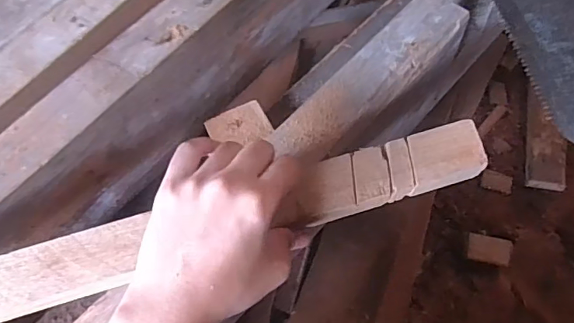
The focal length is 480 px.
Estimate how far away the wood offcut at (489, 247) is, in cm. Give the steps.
Edges: (466, 243), (511, 253)
True size ~ 6.9 cm
Size in the image = sqrt((511 - 466)**2 + (253 - 243)**2) = 46 px
Distance from the camera = focal length * true size / size in the image = 480 * 6.9 / 46 = 72.0 cm
